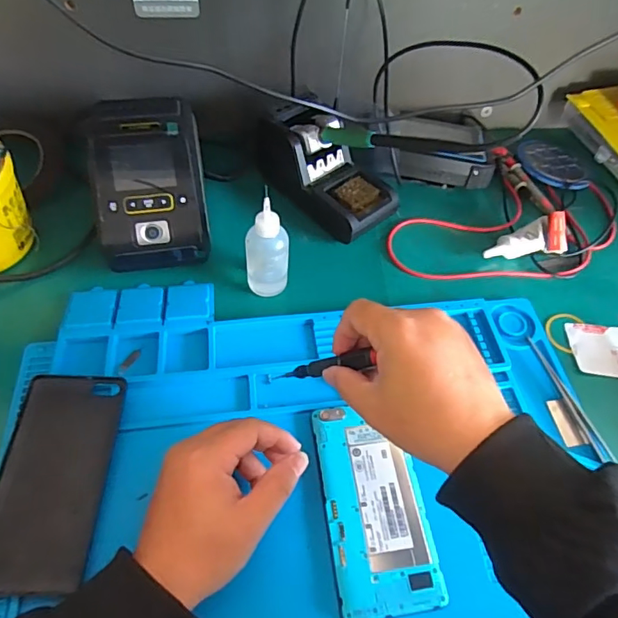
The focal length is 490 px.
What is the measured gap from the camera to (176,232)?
42.6 centimetres

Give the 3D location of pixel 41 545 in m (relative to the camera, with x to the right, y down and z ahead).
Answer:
(-0.172, 0.152, 0.327)

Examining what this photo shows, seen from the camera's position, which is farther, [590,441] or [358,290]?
[358,290]

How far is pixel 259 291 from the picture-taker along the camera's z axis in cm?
45.4

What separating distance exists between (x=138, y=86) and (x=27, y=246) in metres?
0.201

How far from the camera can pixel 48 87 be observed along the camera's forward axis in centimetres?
50.0

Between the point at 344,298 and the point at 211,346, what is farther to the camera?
the point at 344,298

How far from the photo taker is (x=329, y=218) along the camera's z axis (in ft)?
1.624

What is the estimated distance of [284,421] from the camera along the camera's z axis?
0.391 m

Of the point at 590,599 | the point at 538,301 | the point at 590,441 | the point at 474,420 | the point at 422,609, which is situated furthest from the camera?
the point at 538,301

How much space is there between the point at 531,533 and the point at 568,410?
21.4 centimetres

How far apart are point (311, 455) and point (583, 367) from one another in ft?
0.834

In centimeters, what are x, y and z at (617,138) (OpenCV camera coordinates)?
(33.9, -18.8, 52.8)

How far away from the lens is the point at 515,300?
46.3cm

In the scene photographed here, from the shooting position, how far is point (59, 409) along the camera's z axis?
0.373 m

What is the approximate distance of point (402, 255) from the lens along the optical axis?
1.628ft

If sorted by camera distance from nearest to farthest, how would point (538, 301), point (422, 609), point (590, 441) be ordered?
point (422, 609) → point (590, 441) → point (538, 301)

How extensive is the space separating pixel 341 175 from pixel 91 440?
336 mm

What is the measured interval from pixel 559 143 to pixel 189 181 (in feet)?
1.537

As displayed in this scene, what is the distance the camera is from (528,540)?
223 mm

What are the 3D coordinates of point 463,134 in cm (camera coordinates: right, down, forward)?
(18.1, -20.4, 56.6)

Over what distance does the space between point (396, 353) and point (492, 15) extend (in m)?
0.444

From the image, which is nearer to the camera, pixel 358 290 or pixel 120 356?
pixel 120 356
